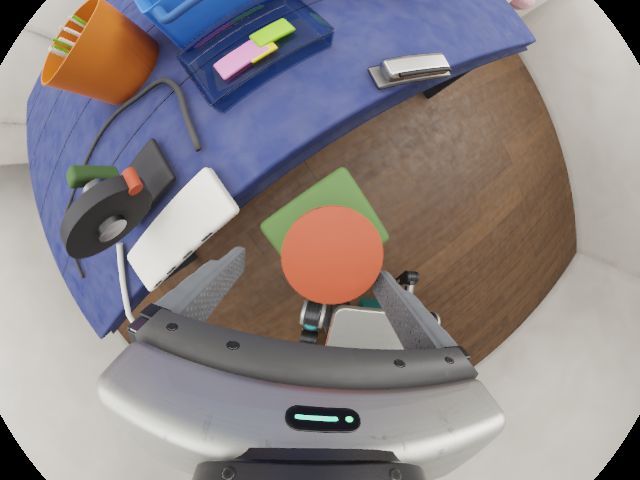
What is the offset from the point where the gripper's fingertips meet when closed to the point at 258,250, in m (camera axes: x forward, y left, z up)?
(0.900, 0.310, -0.025)

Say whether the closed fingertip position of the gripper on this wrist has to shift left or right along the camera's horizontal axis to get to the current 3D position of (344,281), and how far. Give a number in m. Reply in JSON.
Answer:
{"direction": "right", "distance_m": 0.029}

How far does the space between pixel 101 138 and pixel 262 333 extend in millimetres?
1247

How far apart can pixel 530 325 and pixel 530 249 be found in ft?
2.534

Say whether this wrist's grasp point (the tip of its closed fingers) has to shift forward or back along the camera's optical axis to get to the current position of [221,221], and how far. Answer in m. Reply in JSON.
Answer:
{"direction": "forward", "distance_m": 0.098}

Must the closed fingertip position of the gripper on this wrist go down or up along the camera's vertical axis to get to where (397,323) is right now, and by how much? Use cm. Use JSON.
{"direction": "down", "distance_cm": 3.1}

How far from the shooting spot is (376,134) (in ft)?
3.238

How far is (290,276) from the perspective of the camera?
7.22 inches

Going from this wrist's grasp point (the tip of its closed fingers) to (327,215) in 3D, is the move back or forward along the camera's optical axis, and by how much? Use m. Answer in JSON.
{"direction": "back", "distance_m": 0.034}

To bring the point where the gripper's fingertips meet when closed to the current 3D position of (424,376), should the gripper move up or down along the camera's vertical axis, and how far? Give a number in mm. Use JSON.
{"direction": "down", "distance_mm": 18}

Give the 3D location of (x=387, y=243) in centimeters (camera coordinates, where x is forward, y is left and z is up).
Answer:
(111.6, -35.4, -1.8)

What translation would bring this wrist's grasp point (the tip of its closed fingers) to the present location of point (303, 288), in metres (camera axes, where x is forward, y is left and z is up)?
(-0.020, 0.006, -0.012)

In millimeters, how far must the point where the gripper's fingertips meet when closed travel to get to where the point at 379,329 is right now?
557

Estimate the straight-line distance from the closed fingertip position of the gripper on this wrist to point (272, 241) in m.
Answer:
0.102

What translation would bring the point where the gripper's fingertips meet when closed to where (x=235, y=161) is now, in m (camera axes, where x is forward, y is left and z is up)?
(0.104, 0.123, 0.152)

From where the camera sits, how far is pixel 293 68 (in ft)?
0.908

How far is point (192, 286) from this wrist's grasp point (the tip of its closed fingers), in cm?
11.6

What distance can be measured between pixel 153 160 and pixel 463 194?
53.74 inches

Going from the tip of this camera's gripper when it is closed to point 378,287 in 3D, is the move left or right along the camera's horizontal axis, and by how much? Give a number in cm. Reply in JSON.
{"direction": "right", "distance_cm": 6.4}

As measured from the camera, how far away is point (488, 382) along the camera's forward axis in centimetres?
117.1
